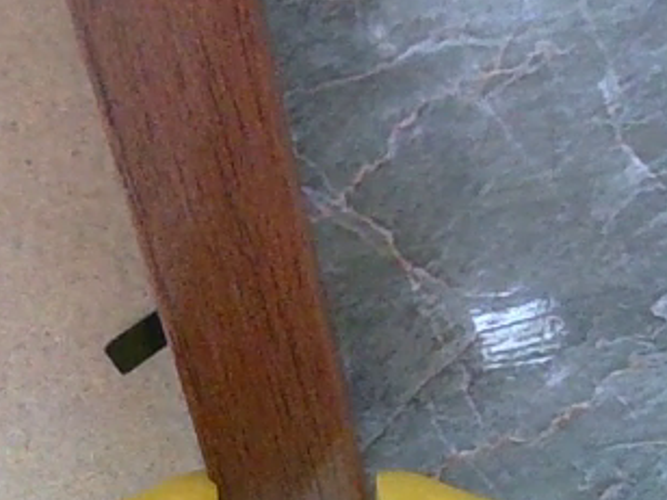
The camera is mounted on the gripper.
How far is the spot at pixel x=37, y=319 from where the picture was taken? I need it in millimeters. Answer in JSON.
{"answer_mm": 98}
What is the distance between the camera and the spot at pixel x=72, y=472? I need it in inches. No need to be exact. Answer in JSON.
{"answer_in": 4}
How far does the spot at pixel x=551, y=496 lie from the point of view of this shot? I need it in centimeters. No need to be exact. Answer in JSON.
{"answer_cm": 12}
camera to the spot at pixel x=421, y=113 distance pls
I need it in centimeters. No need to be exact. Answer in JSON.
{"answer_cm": 9}
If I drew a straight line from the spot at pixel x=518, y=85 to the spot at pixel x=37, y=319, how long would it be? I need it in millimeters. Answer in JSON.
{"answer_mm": 61}
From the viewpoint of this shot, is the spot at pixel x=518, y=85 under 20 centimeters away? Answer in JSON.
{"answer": true}
